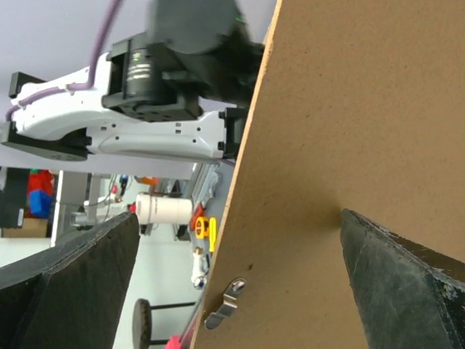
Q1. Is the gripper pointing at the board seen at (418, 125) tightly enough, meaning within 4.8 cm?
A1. Nope

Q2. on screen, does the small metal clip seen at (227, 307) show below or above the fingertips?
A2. Below

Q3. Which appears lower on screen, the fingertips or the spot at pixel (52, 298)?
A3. The spot at pixel (52, 298)

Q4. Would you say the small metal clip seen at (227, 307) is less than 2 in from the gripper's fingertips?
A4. Yep

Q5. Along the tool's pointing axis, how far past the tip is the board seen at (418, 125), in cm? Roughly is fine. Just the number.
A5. 4

